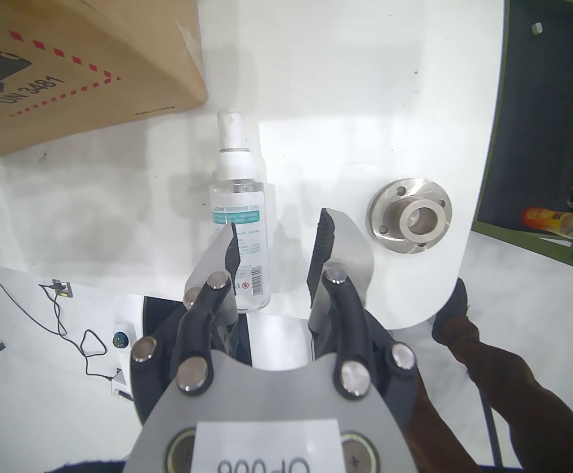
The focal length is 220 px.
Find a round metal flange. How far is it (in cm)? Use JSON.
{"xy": [408, 219], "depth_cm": 14.4}
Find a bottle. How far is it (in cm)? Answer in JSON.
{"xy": [237, 196], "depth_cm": 14.0}
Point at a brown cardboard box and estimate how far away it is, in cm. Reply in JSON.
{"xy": [80, 64], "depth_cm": 8.8}
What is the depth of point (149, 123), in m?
0.175
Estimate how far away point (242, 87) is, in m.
0.159
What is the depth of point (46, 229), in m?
0.214
